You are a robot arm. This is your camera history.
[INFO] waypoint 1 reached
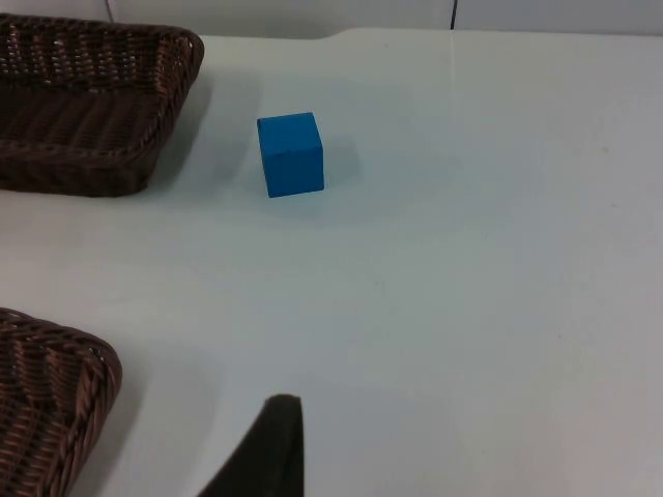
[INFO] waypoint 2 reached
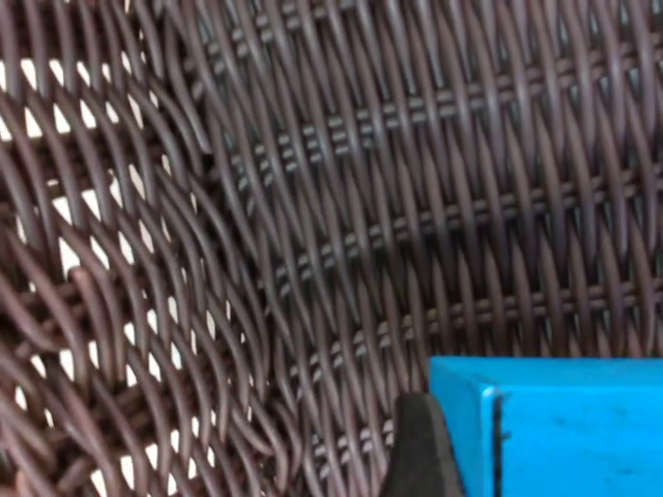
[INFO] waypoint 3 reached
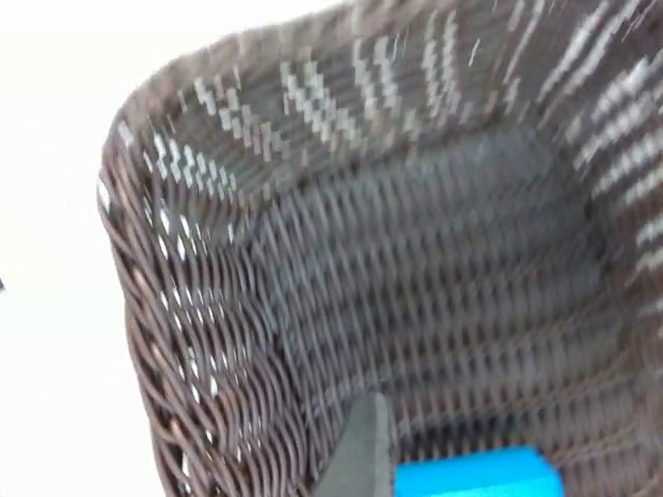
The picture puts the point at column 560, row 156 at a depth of 0.233 m.
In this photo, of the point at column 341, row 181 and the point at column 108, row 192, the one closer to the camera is the point at column 108, row 192.
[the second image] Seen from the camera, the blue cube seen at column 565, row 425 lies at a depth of 0.103 m.
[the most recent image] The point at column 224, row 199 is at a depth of 0.235 m.
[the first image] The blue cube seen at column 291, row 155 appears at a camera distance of 0.515 m.
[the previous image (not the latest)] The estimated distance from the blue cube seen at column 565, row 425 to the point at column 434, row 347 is 0.039 m.
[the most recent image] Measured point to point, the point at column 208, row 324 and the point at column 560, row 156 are 0.141 m apart.
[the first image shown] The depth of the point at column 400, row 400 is 0.421 m.
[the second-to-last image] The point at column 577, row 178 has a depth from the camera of 0.125 m.
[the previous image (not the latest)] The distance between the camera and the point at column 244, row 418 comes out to 0.137 m.
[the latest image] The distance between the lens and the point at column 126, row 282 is 0.199 m.
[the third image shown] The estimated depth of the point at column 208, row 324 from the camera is 0.218 m.
